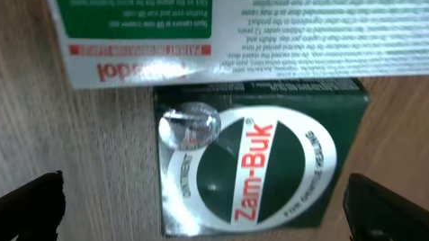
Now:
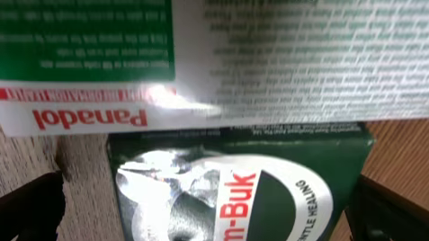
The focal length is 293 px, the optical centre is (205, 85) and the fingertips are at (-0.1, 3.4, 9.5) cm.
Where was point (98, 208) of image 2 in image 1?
[127, 173]
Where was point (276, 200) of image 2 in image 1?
[289, 151]
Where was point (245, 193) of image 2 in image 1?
[263, 144]
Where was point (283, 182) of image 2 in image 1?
[295, 134]
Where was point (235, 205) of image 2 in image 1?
[254, 155]
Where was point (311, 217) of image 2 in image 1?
[318, 168]
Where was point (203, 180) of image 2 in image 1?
[229, 130]
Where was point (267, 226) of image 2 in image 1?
[280, 176]
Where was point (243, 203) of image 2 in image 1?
[261, 153]
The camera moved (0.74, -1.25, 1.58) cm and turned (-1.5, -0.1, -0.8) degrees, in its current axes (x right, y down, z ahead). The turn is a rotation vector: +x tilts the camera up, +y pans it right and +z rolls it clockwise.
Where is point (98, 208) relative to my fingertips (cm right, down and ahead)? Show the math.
Same point in image 1: (127, 173)
Lens distortion: small
With the camera's turn undone = (127, 173) rotated by (1.5, 0.1, 0.8) degrees = (127, 164)
Parallax in y = 164 - 208 = -44 px
Pixels from centre = 164 - 85 = 79 px
Depth = (focal length × move down - pixels from centre × move ahead) / parallax = (293 × (-1.25) - 79 × 1.58) / (-44) = (-366.25 - 124.82) / (-44) = -491.07 / (-44) = 11.2 cm
Right of the camera = (x - centre x) × depth / focal length = (98 - 205) × 11.2 / 293 = -4.1 cm
Down from the camera = (y - centre y) × depth / focal length = (208 - 85) × 11.2 / 293 = 4.7 cm
Offset = (right, down, depth) - fingertips = (-4.1, 4.7, 11.2) - (-0.1, 3.4, 9.5) = (-4.0, 1.3, 1.7) cm
Would closing now pinch that exact spot? no
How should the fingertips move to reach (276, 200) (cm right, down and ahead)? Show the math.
Same point in image 1: (289, 151)
Lens distortion: small
With the camera's turn undone = (289, 151) rotated by (1.5, 0.1, 0.8) degrees = (288, 144)
Parallax in y = 144 - 200 = -56 px
Pixels from centre = 144 - 85 = 59 px
Depth = (focal length × move down - pixels from centre × move ahead) / parallax = (293 × (-1.25) - 59 × 1.58) / (-56) = (-366.25 - 93.22) / (-56) = -459.47 / (-56) = 8.2 cm
Right of the camera = (x - centre x) × depth / focal length = (276 - 205) × 8.2 / 293 = 2.0 cm
Down from the camera = (y - centre y) × depth / focal length = (200 - 85) × 8.2 / 293 = 3.2 cm
Offset = (right, down, depth) - fingertips = (2.0, 3.2, 8.2) - (-0.1, 3.4, 9.5) = (2.1, -0.2, -1.3) cm
Would closing now pinch that exact spot? maybe
